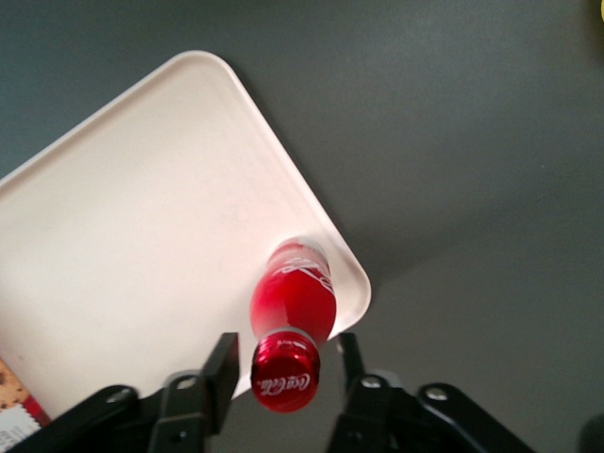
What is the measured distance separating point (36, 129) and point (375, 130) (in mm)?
284

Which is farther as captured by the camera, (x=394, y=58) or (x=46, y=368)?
(x=46, y=368)

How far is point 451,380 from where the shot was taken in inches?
13.10

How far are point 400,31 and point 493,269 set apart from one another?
0.713 ft

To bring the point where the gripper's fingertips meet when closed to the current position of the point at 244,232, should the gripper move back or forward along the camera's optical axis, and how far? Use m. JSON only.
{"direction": "forward", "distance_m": 0.158}

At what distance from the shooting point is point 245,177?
30.7 centimetres

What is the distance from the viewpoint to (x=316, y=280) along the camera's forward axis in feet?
0.673

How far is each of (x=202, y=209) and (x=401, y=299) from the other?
0.191 meters

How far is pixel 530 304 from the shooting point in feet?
1.064

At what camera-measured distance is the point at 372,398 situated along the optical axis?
0.321ft

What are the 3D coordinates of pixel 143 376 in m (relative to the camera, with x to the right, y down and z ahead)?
(-0.147, 0.136, 0.328)

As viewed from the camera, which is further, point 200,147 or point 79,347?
point 79,347

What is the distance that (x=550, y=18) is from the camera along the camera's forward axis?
29.3 cm

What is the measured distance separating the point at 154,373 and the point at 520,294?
33.7 centimetres

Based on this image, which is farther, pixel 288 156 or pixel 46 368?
pixel 46 368

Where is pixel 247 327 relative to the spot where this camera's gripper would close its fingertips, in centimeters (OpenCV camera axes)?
(-4.2, 3.6, 16.8)

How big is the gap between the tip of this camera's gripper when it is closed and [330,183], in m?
0.181

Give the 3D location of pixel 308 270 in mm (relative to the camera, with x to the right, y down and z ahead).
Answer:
(1, 25, 213)

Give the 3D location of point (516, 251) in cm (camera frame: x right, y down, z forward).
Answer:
(18.5, 2.2, 31.8)

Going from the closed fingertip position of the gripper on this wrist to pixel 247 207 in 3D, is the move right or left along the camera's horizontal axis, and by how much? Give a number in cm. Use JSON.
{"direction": "left", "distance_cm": 4.0}

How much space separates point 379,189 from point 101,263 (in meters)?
0.250

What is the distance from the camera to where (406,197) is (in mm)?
311

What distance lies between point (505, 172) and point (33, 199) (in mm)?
404

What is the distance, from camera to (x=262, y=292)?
0.200 meters

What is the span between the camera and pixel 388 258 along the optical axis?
318 mm
